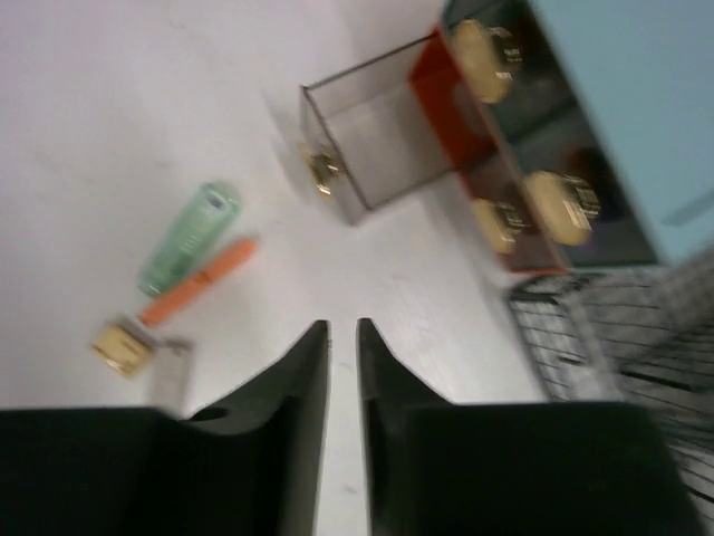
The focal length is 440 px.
> the camera and the tube at pixel <190, 233> less than 0.5 m apart?
yes
> the camera and the open drawer at pixel <369, 151> less than 0.4 m apart?
yes
> the camera and pixel <556, 329> less than 0.2 m apart?
no
> the camera and the pen at pixel <202, 280> less than 0.4 m apart?
yes
